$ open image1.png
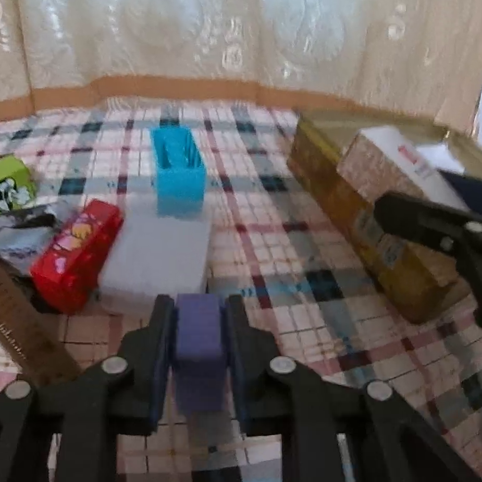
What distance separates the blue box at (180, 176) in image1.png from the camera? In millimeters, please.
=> 197 mm
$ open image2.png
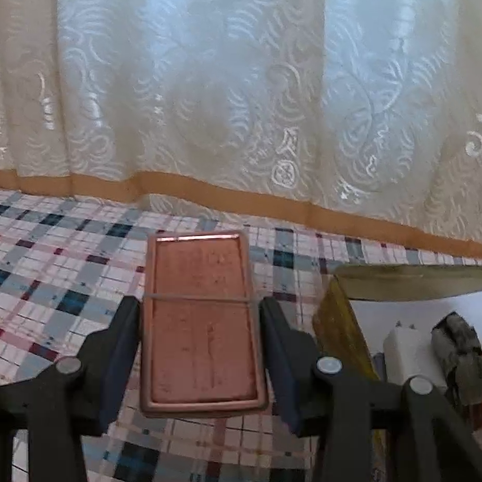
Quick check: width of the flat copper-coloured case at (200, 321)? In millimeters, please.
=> 40 mm
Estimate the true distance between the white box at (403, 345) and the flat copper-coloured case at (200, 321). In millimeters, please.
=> 142 mm
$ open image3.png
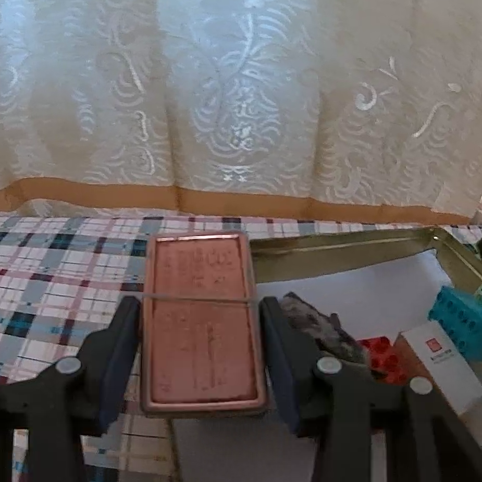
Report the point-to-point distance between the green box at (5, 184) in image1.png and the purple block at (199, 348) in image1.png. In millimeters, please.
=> 186 mm
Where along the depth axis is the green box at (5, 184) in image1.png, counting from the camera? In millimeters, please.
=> 199 mm
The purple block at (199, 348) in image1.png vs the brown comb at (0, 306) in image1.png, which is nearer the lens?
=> the purple block
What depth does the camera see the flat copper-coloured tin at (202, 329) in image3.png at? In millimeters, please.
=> 105 mm
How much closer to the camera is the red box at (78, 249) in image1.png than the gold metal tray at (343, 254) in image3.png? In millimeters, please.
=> 102 mm
